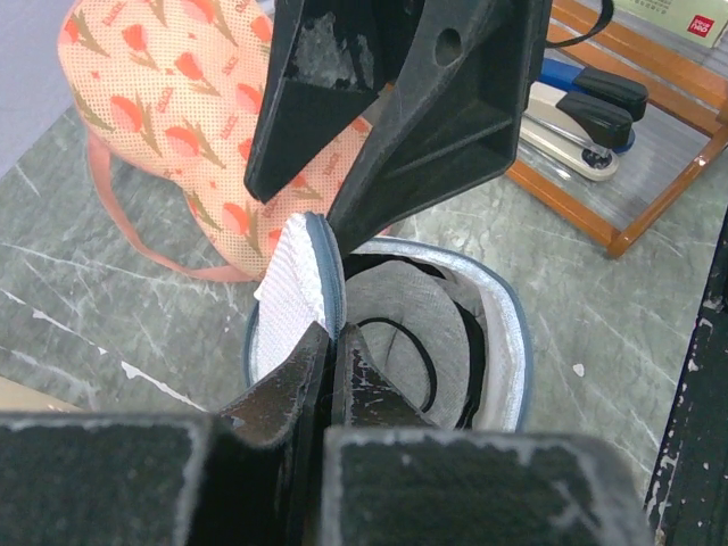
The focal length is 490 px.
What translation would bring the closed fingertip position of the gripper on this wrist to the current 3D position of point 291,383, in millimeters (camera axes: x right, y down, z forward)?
(-6, 3, -55)

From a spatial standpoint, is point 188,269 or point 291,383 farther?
point 188,269

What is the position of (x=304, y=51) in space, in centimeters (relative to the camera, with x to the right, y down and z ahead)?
(-2.0, -7.5, 16.7)

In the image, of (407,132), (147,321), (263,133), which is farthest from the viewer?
(147,321)

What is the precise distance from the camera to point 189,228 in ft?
1.633

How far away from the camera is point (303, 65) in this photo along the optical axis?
170mm

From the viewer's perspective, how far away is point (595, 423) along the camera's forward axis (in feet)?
1.260

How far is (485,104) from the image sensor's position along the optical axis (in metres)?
0.165

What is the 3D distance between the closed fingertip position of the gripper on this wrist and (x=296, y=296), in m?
0.022

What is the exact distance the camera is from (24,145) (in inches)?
22.18

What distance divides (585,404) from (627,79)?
319mm

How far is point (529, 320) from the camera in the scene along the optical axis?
1.395 ft

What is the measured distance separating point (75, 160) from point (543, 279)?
519mm

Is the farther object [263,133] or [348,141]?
[348,141]

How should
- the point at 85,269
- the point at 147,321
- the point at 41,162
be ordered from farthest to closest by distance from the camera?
1. the point at 41,162
2. the point at 85,269
3. the point at 147,321

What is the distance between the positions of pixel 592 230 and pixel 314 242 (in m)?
0.356

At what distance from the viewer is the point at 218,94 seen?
1.322 feet

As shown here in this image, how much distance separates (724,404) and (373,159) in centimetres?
38.6

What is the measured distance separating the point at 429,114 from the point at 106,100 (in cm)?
33.5

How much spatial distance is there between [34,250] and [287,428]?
547mm

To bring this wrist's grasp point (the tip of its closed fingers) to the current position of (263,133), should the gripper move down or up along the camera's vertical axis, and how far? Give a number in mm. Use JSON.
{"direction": "up", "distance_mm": 69}

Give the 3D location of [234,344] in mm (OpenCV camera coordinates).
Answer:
(-116, 64, 439)

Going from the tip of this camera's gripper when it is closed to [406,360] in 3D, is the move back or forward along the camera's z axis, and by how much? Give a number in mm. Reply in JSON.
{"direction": "forward", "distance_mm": 165}

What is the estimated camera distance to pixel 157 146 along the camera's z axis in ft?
1.323

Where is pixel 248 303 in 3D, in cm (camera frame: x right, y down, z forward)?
(-10.7, 2.8, 45.5)

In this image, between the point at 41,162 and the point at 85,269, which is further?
the point at 41,162

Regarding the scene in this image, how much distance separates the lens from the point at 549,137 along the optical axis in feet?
1.557
